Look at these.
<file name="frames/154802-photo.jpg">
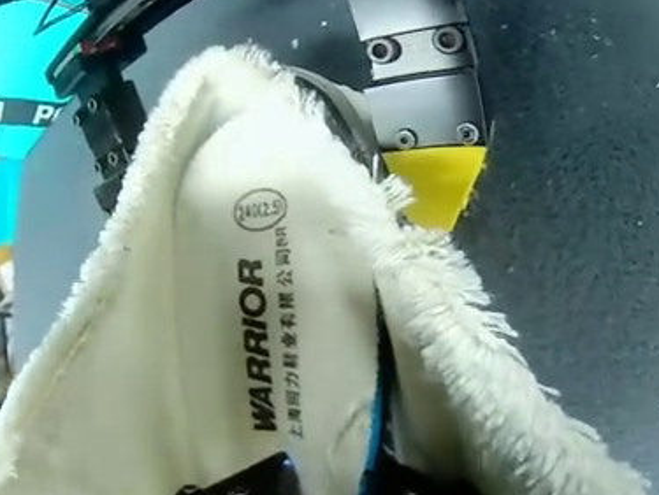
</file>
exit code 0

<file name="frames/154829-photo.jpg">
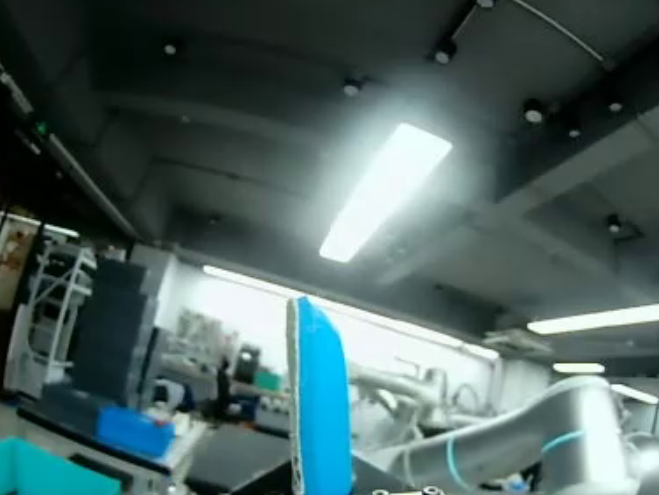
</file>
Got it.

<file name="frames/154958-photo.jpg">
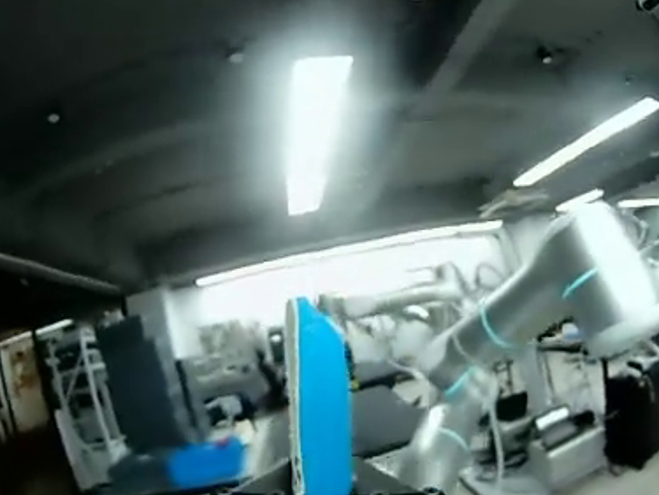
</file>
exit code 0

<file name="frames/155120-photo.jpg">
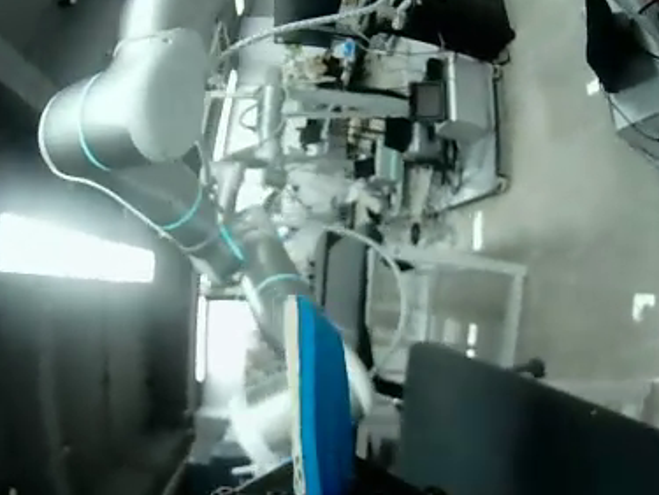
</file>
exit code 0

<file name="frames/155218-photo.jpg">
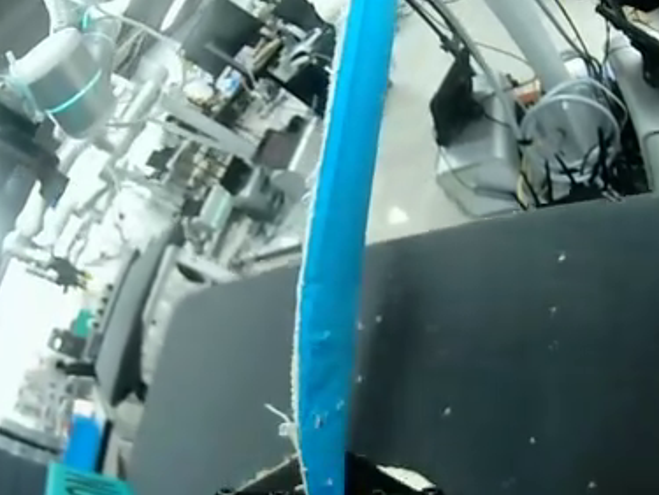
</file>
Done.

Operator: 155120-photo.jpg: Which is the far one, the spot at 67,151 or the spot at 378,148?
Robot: The spot at 378,148
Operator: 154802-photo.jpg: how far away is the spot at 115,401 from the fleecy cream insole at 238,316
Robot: Approximately 42 mm
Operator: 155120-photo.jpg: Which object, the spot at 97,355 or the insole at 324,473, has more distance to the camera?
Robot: The spot at 97,355
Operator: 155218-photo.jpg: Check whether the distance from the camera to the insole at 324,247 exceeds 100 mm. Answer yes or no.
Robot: No
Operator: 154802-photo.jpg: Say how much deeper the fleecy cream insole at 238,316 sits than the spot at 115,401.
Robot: Approximately 24 mm
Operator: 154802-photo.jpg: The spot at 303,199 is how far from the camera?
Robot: Approximately 98 mm
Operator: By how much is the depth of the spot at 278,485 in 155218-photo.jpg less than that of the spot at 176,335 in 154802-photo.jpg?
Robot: 24 mm
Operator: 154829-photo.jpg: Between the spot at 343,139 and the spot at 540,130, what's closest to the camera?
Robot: The spot at 540,130
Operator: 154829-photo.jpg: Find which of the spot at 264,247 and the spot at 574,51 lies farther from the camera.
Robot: The spot at 264,247
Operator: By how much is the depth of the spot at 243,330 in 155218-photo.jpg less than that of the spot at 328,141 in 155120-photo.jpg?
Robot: 3060 mm
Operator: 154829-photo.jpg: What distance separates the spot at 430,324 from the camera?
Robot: Approximately 4634 mm
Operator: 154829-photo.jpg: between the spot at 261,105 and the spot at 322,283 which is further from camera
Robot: The spot at 322,283
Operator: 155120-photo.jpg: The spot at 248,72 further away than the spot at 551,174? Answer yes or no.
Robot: Yes
